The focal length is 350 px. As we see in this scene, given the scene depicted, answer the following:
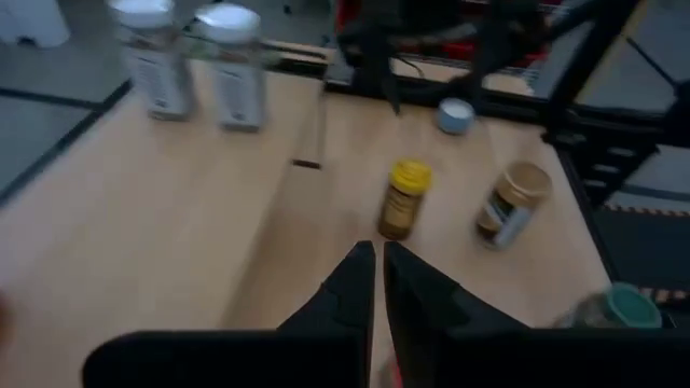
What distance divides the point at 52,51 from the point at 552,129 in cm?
268.5

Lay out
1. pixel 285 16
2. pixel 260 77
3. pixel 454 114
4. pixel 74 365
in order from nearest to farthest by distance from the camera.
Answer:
1. pixel 74 365
2. pixel 260 77
3. pixel 454 114
4. pixel 285 16

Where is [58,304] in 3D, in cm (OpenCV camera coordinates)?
(-18.7, 6.9, 22.3)

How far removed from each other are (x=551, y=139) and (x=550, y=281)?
324 mm

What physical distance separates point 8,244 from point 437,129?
0.584 meters

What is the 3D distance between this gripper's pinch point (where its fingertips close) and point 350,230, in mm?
357

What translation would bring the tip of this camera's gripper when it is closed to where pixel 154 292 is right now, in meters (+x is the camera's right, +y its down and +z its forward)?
(-0.140, 0.045, 0.123)

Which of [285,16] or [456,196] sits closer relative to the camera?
[456,196]

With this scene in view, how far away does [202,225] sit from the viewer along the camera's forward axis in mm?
272

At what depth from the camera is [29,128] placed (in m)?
1.619

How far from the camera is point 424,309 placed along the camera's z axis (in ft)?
0.218

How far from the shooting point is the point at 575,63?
1.917 feet

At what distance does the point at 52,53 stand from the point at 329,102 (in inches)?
91.14

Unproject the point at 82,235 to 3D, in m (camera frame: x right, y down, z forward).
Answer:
(-0.200, 0.029, 0.261)

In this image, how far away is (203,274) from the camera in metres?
0.244

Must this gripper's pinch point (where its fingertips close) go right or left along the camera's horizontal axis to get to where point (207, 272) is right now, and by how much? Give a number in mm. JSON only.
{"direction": "left", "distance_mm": 109}

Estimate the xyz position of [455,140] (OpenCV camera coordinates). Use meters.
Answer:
(0.191, -0.101, 0.619)

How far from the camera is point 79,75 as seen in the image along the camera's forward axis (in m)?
1.936

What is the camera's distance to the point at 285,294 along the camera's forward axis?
395mm

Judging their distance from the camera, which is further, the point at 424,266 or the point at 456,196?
the point at 456,196

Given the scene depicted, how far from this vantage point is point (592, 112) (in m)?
0.675

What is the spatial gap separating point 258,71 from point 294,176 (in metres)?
0.221

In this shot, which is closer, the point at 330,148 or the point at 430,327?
the point at 430,327

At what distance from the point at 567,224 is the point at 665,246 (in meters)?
1.243

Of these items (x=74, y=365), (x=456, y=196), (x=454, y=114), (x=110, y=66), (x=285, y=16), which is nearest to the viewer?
(x=74, y=365)

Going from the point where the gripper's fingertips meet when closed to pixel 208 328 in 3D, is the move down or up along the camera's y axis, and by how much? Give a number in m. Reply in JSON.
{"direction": "down", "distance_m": 0.064}

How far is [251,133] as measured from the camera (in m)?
0.353
